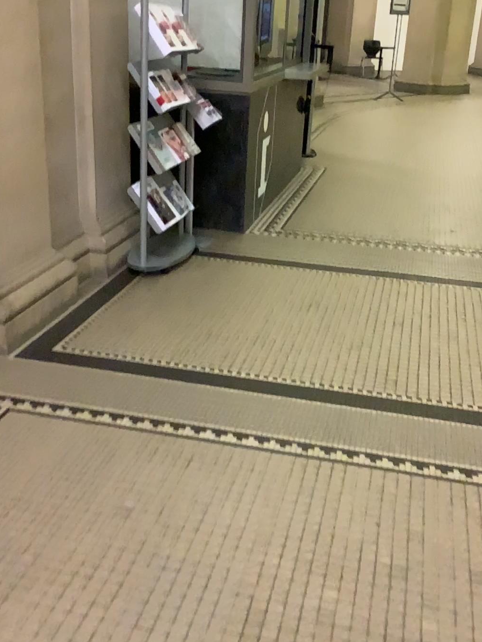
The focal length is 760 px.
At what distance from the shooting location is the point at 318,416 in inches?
115

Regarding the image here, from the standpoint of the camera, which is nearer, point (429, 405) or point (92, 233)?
point (429, 405)

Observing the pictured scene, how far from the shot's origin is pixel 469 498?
2440 mm

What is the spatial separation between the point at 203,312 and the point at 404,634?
2.20 meters

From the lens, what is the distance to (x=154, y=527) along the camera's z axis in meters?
2.27

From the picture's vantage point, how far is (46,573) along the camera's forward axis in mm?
2061

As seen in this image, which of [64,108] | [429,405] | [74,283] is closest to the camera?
[429,405]

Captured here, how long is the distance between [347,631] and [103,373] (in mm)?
1617

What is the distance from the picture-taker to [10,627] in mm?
1877

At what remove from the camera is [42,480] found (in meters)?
2.46

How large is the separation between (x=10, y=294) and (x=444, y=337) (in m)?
2.04

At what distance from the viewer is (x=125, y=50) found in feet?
14.0

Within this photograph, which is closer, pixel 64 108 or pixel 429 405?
pixel 429 405

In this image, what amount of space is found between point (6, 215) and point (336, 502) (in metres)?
1.88

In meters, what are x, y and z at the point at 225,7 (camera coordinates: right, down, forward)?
(-0.10, -2.04, 4.94)

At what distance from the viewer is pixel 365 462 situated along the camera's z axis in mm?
2633

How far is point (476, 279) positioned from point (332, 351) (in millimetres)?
1484

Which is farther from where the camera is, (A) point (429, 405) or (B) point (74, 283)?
(B) point (74, 283)

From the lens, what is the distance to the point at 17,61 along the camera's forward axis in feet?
10.6

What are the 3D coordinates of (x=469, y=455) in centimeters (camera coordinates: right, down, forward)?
(81, 48, 269)

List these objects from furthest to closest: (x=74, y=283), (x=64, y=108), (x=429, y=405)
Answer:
(x=74, y=283), (x=64, y=108), (x=429, y=405)

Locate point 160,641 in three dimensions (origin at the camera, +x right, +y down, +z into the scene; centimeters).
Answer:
(-19, 78, 186)

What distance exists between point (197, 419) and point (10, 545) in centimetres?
90
